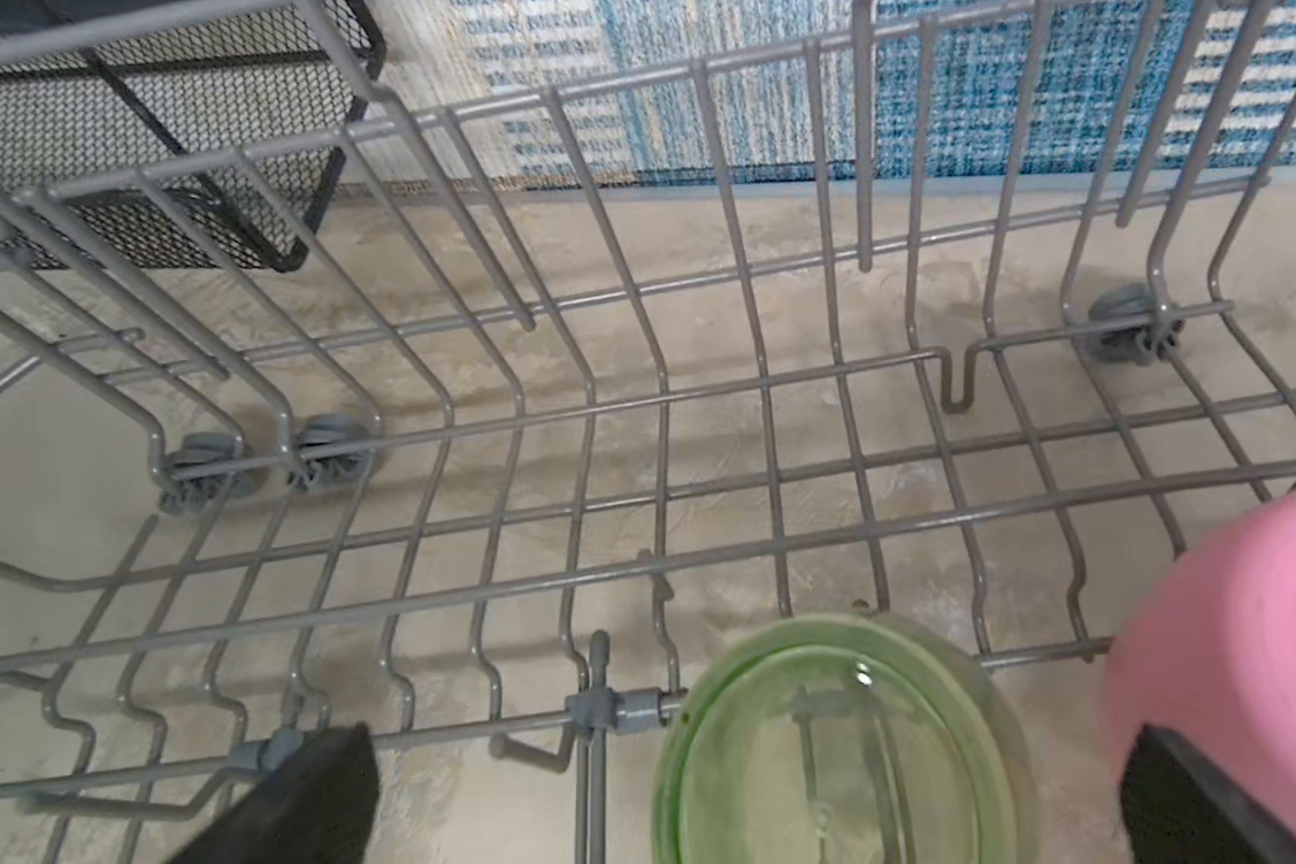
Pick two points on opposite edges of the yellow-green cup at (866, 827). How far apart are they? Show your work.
Actual size ≈ 6.6 cm
Edge pixels: (653, 827), (1036, 827)
Size in the image = 1036 - 653 = 383 px
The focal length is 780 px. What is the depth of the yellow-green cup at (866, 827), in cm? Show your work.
Depth = focal length × actual size / size in the image = 780 × 6.6 / 383 = 13.4 cm
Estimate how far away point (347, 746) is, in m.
0.090
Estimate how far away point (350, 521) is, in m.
0.321
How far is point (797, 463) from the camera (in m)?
0.315
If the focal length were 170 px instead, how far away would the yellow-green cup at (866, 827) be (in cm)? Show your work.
Depth = focal length × actual size / size in the image = 170 × 6.6 / 383 = 2.9 cm
